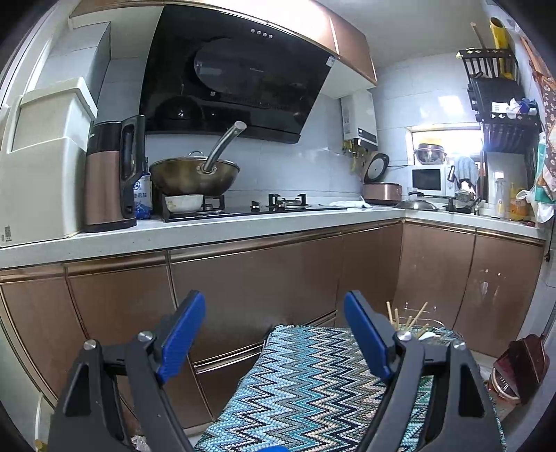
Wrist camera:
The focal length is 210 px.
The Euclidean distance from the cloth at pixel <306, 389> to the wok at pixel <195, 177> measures 2.0 feet.
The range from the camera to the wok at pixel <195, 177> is 1.9 feet.
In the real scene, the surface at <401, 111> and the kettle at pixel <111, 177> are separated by 6.5 feet, point to point.
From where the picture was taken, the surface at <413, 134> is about 4.6 feet away.
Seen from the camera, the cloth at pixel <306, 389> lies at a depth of 1.2 feet.
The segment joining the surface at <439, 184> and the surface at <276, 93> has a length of 4.2 feet.
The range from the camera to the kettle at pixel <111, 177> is 1.2 feet.
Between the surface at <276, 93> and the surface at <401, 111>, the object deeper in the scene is the surface at <401, 111>.
